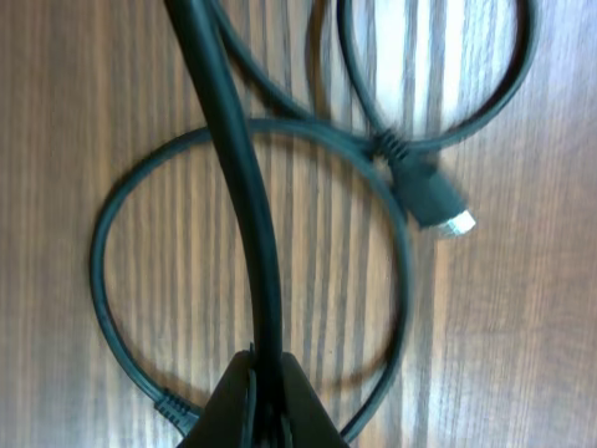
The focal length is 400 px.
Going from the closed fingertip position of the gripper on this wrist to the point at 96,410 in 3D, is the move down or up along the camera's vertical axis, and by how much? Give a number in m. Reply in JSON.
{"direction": "down", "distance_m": 0.040}

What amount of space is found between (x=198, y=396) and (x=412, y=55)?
16.6 centimetres

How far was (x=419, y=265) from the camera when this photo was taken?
18.2 centimetres

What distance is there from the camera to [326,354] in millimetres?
176

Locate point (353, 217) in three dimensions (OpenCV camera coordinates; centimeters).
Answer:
(2.3, -0.3, 17.2)

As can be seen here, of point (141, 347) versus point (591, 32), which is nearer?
point (141, 347)

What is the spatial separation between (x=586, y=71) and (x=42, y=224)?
240 millimetres

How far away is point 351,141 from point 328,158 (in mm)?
11

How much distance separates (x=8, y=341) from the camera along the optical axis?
144mm

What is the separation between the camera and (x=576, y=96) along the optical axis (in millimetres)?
192

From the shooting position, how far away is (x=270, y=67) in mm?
156

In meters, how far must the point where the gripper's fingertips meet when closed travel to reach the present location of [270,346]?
0.018

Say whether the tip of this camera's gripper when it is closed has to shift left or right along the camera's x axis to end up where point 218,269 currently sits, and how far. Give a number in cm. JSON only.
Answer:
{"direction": "left", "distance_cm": 2.4}

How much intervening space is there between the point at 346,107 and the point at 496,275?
10.4 centimetres

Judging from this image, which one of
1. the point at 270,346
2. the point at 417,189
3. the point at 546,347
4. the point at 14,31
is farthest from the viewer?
the point at 546,347

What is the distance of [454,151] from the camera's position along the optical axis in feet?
0.590

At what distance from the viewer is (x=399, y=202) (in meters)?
0.175

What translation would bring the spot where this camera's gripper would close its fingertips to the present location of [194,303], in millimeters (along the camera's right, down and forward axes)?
(-34, -3, 65)

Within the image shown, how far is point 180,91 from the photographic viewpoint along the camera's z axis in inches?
5.87

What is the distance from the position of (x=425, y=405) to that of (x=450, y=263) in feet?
0.221

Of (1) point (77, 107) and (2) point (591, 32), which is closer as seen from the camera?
(1) point (77, 107)

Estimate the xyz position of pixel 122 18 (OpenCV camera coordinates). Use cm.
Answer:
(-6.4, -7.5, 14.1)

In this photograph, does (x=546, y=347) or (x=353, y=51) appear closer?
(x=353, y=51)

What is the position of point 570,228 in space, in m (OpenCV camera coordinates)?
(0.128, 0.002, 0.200)

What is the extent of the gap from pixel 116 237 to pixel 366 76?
118 mm

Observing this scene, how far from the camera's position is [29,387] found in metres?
0.147

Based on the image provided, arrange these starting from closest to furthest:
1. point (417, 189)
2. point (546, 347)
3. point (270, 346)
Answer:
point (270, 346) < point (417, 189) < point (546, 347)
